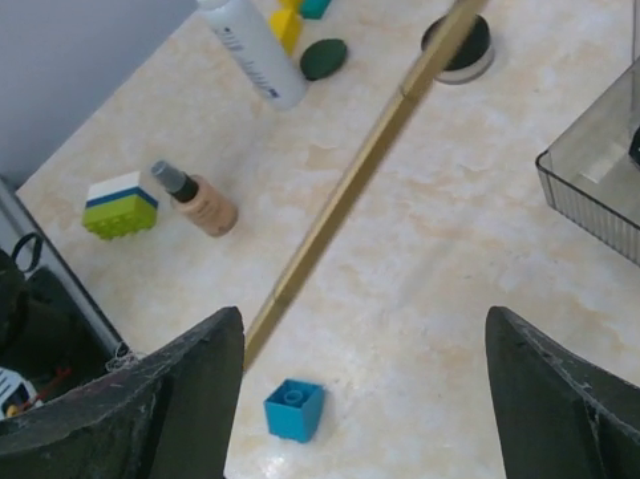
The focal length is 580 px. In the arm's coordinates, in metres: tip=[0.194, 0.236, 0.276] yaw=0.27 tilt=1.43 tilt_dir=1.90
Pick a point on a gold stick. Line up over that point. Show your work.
Gold stick: at (448, 37)
Spot straight below the gripper: (510, 478)
Error right in the image ≈ 0.033 m, after correcting for the viewing angle (in raw pixels, the point is left of the landing spot)
Error up in the image ≈ 0.062 m
Image right, in the arm's axes = (cos(yaw), sin(yaw)) = (cos(0.27), sin(0.27)) = (0.964, 0.267)
Image up, in the arm's axes = (-sin(yaw), cos(yaw)) = (-0.267, 0.964)
Move = error right × image right + error up × image up = 0.033 × (0.964, 0.267) + 0.062 × (-0.267, 0.964) = (0.015, 0.069) m
Target = tip + move = (0.194, 0.236) + (0.015, 0.069) = (0.209, 0.305) m
Length of the move = √(0.015² + 0.069²) = 0.071 m
Already lined up (within 0.02 m)? 0.071 ≥ 0.02, so no
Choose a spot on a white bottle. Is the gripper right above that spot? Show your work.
White bottle: at (237, 23)
Spot straight below the gripper: (510, 478)
Error right in the image ≈ -0.171 m
Error up in the image ≈ 0.352 m
Image right, in the arm's axes = (cos(yaw), sin(yaw)) = (cos(0.27), sin(0.27)) = (0.964, 0.267)
Image up, in the arm's axes = (-sin(yaw), cos(yaw)) = (-0.267, 0.964)
Move = error right × image right + error up × image up = -0.171 × (0.964, 0.267) + 0.352 × (-0.267, 0.964) = (-0.259, 0.294) m
Target = tip + move = (0.194, 0.236) + (-0.259, 0.294) = (-0.065, 0.530) m
Length of the move = √((-0.259)² + 0.294²) = 0.392 m
Lined up (within 0.02 m)? 0.392 ≥ 0.02, so no
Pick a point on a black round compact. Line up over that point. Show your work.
Black round compact: at (472, 63)
Spot straight below the gripper: (510, 478)
Error right in the image ≈ 0.011 m, after correcting for the viewing angle (in raw pixels, the point is left of the landing spot)
Error up in the image ≈ 0.332 m
Image right, in the arm's axes = (cos(yaw), sin(yaw)) = (cos(0.27), sin(0.27)) = (0.964, 0.267)
Image up, in the arm's axes = (-sin(yaw), cos(yaw)) = (-0.267, 0.964)
Move = error right × image right + error up × image up = 0.011 × (0.964, 0.267) + 0.332 × (-0.267, 0.964) = (-0.078, 0.323) m
Target = tip + move = (0.194, 0.236) + (-0.078, 0.323) = (0.116, 0.559) m
Length of the move = √((-0.078)² + 0.323²) = 0.332 m
Already lined up (within 0.02 m)? 0.332 ≥ 0.02, so no
